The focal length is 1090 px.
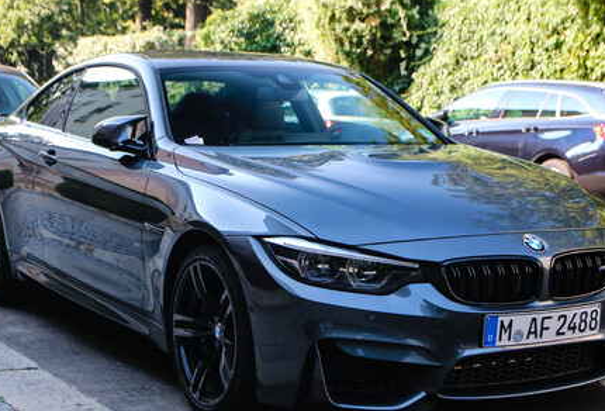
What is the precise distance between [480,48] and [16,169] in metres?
14.6

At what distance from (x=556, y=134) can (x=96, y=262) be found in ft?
27.0

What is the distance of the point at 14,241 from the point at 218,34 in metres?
23.1

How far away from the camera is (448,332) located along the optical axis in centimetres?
385

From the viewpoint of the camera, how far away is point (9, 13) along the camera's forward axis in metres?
44.1

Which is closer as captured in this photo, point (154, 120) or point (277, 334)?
point (277, 334)

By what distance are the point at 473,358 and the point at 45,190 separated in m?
3.00

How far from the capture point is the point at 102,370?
5.32 metres

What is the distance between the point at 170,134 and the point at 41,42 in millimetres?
41644

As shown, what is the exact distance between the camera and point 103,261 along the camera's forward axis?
208 inches

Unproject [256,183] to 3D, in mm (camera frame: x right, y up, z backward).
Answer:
(-184, 88, -4412)

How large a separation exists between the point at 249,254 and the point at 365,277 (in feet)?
1.52

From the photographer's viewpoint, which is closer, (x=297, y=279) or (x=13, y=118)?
(x=297, y=279)

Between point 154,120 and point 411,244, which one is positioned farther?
point 154,120

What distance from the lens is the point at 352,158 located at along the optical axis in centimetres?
490

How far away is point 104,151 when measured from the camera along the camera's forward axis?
17.8ft

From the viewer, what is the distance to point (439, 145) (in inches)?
219

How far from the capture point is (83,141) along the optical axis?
5.81 metres

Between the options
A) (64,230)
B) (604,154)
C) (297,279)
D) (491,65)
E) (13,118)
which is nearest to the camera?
(297,279)

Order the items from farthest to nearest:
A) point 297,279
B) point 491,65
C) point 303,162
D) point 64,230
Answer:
point 491,65
point 64,230
point 303,162
point 297,279

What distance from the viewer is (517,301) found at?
3978 millimetres

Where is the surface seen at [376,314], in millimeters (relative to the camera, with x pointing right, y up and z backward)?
(260, -384, -3833)

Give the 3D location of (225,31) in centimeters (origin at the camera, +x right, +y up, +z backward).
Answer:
(-201, 456, -2872)
